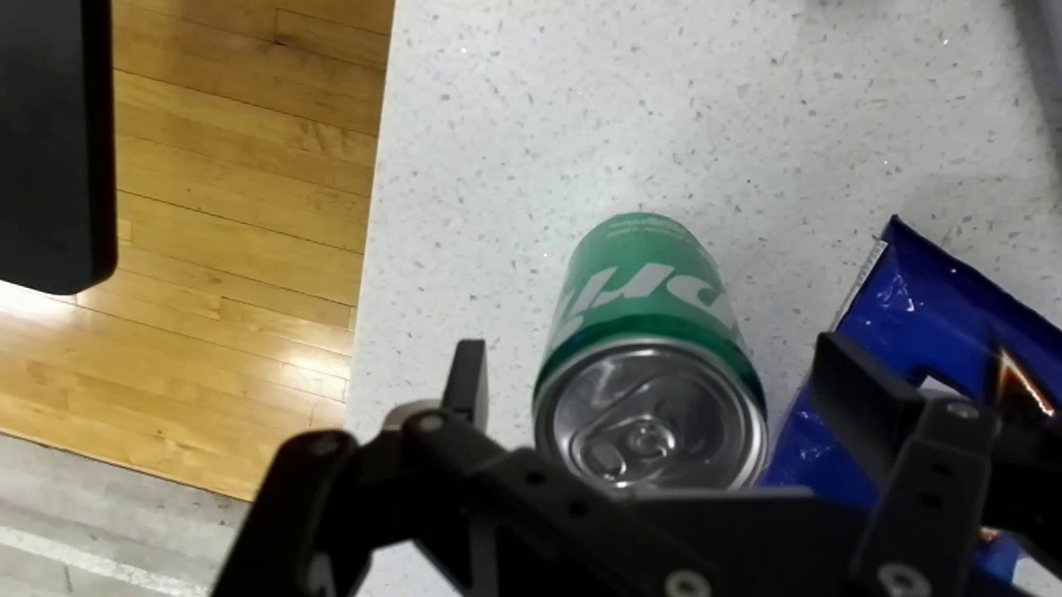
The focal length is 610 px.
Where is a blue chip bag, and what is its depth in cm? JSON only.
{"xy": [931, 317], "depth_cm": 19.9}
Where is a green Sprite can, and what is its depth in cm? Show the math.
Location: (647, 407)
Edge pixels: (545, 353), (746, 349)
Size in pixels = sqrt((746 - 545)^2 + (353 - 349)^2) = 201 px
True size: about 4.7 cm
Depth = focal length * true size / size in pixels = 610 * 4.7 / 201 = 14.3 cm
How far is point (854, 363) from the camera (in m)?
0.137
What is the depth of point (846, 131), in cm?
20.8
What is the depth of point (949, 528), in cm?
7.7
